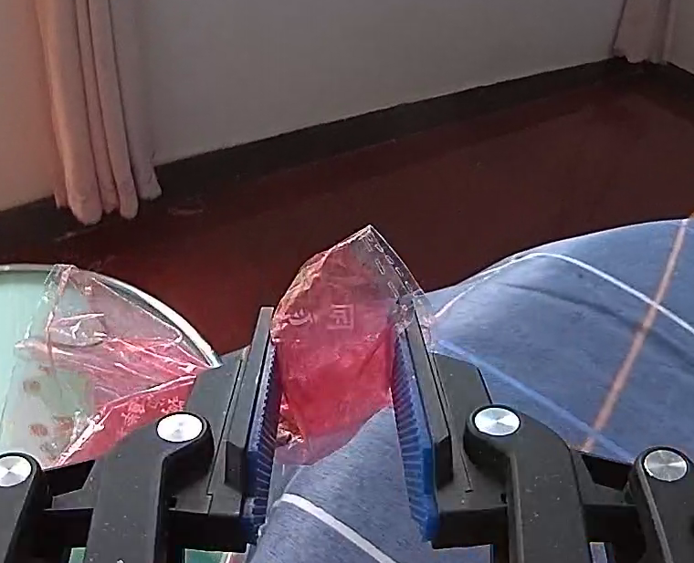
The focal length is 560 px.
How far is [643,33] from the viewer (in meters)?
1.957

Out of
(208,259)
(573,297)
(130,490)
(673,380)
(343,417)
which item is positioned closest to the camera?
(130,490)

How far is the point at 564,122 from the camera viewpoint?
72.87 inches

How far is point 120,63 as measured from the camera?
877 mm

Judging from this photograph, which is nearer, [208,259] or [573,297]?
[573,297]

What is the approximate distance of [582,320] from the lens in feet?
0.823

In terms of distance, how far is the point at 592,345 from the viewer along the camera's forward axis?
240 mm

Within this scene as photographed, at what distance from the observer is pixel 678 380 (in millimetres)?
229

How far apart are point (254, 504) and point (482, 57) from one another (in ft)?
5.845

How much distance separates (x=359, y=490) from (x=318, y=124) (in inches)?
52.38

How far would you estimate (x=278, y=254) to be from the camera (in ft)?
4.015

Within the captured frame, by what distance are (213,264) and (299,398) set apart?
1.098m

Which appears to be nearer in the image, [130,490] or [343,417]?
[130,490]

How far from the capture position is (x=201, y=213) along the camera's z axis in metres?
1.290

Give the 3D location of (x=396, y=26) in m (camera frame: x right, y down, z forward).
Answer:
(0.136, -0.666, 1.366)

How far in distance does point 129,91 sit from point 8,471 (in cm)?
99.6

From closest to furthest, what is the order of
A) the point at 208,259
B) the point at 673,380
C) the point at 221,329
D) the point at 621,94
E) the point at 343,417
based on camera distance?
the point at 343,417 < the point at 673,380 < the point at 221,329 < the point at 208,259 < the point at 621,94

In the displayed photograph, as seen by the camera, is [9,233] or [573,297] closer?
[573,297]

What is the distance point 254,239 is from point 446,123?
2.648 feet

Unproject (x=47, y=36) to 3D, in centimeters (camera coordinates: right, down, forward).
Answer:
(-50.8, -39.2, 78.2)

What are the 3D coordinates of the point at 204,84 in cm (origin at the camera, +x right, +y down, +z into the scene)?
(-31.4, -42.5, 114.9)

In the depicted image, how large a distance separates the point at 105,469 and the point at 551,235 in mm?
1414

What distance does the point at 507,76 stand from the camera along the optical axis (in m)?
1.769
